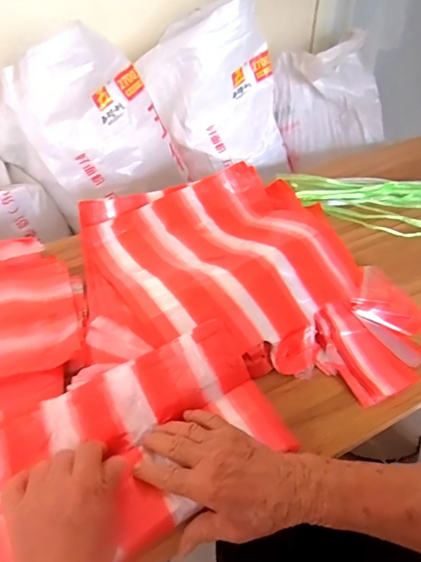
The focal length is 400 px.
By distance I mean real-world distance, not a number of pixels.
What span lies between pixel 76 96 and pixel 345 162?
65.2 centimetres

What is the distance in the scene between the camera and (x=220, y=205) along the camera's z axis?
65.7 cm

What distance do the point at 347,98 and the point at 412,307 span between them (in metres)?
0.622

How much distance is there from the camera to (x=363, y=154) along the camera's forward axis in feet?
3.200

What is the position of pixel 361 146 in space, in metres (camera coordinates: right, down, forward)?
(0.365, -0.324, 0.973)

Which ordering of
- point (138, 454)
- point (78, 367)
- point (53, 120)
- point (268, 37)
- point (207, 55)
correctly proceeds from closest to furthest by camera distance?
point (138, 454) → point (78, 367) → point (53, 120) → point (207, 55) → point (268, 37)

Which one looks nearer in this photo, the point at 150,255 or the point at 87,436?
the point at 87,436

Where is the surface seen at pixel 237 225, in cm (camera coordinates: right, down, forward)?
(4.2, -8.8, 63.6)

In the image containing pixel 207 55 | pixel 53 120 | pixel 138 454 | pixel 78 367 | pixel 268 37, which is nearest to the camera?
pixel 138 454

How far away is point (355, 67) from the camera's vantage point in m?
0.971

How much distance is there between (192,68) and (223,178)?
32.3 centimetres

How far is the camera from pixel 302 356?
0.487 metres

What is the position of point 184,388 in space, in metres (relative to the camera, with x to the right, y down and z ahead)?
(-0.027, 0.112, 0.420)

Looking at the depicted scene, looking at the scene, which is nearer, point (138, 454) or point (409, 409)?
point (138, 454)

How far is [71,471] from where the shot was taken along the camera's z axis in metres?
0.331

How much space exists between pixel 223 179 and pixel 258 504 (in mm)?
488

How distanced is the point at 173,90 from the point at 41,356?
659mm

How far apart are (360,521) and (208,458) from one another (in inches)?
5.11

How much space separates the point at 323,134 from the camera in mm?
1012

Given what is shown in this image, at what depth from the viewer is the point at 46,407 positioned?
407mm

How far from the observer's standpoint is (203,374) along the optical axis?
0.431 meters

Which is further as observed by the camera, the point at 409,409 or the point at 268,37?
the point at 268,37

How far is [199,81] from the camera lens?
854 millimetres
